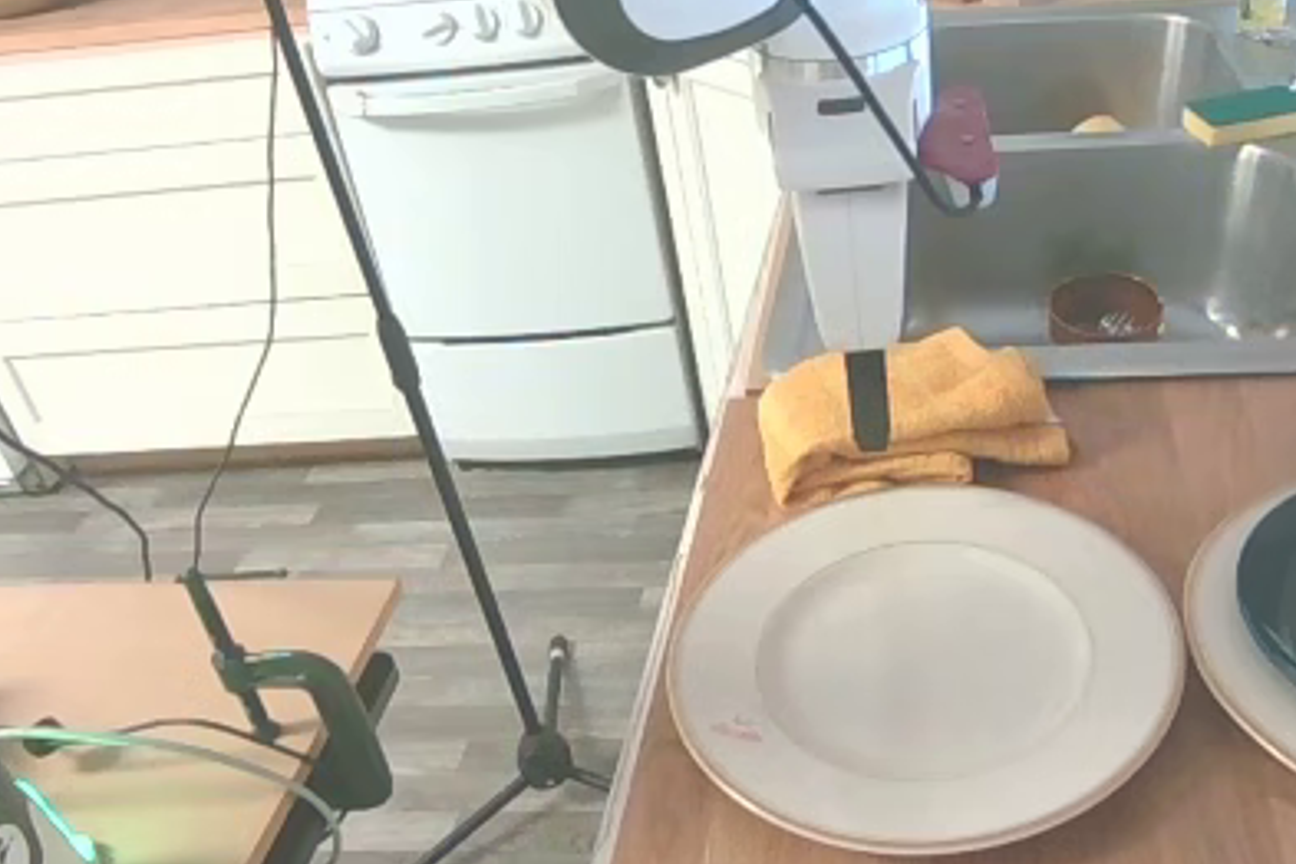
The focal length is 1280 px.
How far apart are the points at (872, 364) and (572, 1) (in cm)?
23.5
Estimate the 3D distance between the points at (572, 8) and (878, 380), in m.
0.245
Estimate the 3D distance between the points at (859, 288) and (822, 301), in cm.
1.8
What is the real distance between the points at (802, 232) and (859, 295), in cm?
3.9
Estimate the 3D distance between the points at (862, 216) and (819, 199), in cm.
2.1
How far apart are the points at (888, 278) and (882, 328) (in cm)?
2.5
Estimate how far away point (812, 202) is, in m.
0.576
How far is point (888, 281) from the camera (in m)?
0.580
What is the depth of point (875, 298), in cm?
58.5
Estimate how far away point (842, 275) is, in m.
0.580
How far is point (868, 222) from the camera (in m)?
0.571
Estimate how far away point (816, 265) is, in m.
0.578
